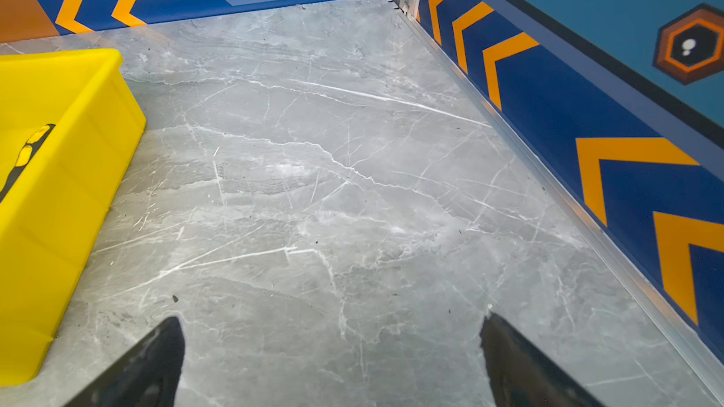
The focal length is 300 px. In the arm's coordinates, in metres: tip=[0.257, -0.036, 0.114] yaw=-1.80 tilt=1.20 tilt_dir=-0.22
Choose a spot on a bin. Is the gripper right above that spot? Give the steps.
Bin: at (30, 271)
Where the gripper would land: (335, 385)
Gap right in the picture ≈ -0.177 m
Gap up in the picture ≈ 0.047 m
Picture right, in the arm's axes = (cos(yaw), sin(yaw)) = (cos(-1.80), sin(-1.80)) = (-0.227, -0.974)
Picture up, in the arm's axes = (-sin(yaw), cos(yaw)) = (0.974, -0.227)
Move = gap right × picture right + gap up × picture up = -0.177 × (-0.227, -0.974) + 0.047 × (0.974, -0.227) = (0.086, 0.162) m
Target = tip + move = (0.257, -0.036) + (0.086, 0.162) = (0.343, 0.126) m
Distance to move = √(0.086² + 0.162²) = 0.183 m
Lined up (within 0.02 m)? 0.183 ≥ 0.02, so no
